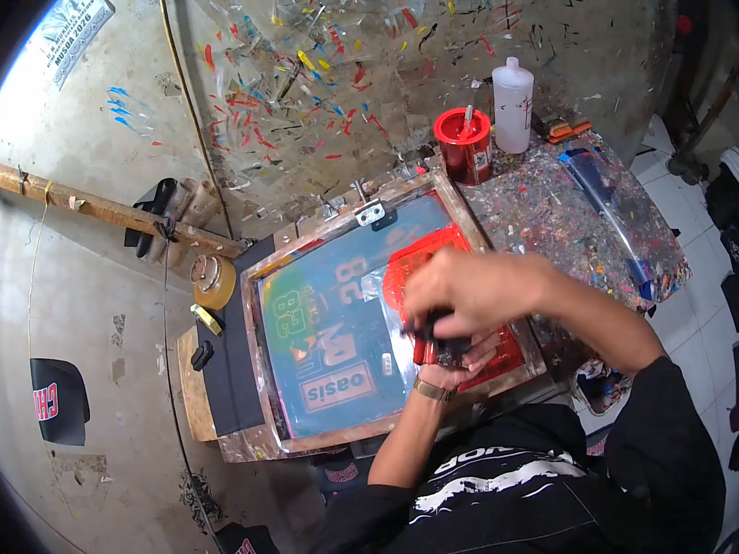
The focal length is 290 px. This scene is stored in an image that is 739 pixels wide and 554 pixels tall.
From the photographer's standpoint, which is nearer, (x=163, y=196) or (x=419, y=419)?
(x=419, y=419)

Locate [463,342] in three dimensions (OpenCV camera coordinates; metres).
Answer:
(0.110, 0.078, 0.318)

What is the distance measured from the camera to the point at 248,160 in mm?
566

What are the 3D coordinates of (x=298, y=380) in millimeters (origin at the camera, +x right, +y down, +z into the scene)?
(-159, 225, 582)

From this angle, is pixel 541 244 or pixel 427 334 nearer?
pixel 427 334

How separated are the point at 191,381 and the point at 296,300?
19.68 inches

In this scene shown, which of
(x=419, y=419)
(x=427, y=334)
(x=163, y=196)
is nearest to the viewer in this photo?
(x=427, y=334)

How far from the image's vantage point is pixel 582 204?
1.514 ft

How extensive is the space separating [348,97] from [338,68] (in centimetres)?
7.2

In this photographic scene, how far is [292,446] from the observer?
1.635 ft

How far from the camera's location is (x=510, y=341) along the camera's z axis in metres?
0.441

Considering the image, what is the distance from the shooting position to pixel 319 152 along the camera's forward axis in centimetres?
60.9

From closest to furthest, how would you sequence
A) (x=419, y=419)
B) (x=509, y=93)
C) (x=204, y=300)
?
(x=419, y=419), (x=509, y=93), (x=204, y=300)

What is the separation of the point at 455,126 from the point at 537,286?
0.442 m

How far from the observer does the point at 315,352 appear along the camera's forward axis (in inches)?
23.04

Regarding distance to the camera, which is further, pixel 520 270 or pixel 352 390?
pixel 352 390

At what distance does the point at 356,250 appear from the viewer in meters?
0.630

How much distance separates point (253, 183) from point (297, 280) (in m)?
0.264

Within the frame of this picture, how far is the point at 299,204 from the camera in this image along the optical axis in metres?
0.742

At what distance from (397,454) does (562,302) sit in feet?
0.975

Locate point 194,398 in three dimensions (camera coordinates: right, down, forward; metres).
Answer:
(-0.566, 0.377, 0.722)

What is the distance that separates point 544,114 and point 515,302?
58.3 cm

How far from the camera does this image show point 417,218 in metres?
0.600
